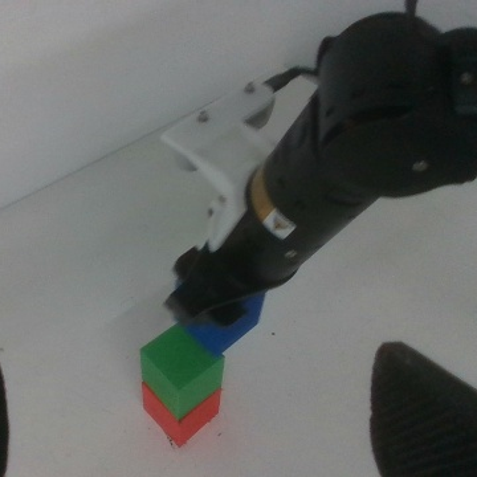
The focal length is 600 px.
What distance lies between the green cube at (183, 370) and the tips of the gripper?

I'd put it at 0.357 m.

